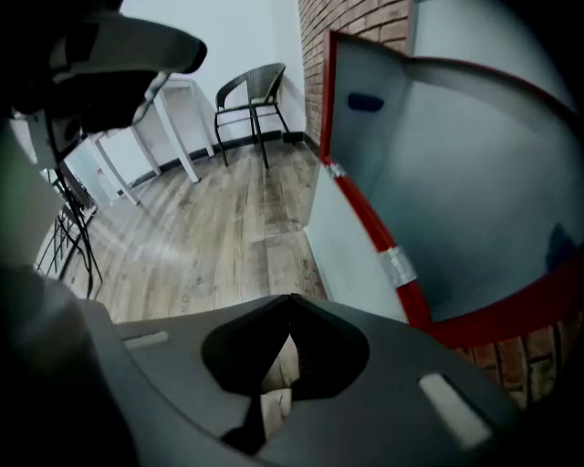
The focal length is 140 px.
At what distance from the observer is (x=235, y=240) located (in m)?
0.540

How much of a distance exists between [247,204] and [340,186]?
57.3 centimetres

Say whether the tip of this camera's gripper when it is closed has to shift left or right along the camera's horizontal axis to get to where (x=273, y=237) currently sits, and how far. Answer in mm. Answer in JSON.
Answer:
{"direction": "left", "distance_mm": 73}

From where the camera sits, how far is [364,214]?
0.153 metres

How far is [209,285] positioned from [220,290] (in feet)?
0.166

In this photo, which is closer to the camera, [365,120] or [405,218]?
[365,120]

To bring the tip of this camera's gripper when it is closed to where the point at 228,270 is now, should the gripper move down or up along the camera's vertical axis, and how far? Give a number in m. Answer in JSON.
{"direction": "down", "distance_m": 0.095}

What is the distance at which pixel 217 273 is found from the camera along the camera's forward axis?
0.454 m

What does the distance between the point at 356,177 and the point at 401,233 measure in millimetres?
184

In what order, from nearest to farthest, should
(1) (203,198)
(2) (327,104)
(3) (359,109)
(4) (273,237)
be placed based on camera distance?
(2) (327,104) < (3) (359,109) < (4) (273,237) < (1) (203,198)

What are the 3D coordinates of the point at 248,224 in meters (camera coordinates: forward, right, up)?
(0.588, -0.198, 0.021)

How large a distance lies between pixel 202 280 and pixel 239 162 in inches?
37.18

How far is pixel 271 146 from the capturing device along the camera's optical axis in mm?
1180

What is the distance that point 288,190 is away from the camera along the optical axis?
0.724 m

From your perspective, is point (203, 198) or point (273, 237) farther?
point (203, 198)

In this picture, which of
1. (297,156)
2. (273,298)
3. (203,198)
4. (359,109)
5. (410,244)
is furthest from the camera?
(297,156)

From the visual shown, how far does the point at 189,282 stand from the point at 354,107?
0.711 metres

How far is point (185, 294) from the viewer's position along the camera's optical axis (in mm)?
401

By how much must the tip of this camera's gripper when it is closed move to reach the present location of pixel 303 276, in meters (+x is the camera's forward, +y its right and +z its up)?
(0.326, 0.039, -0.101)

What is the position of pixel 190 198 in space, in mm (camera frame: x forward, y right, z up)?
(776, -686, 208)

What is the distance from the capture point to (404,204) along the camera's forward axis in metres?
0.266

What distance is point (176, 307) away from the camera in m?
0.367

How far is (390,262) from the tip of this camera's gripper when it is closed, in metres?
0.104

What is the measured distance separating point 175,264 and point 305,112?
139.5 cm

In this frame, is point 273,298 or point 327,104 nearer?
point 273,298

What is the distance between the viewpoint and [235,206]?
26.47 inches

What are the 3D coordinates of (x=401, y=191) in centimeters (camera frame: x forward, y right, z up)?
(26.7, 25.4, 8.8)
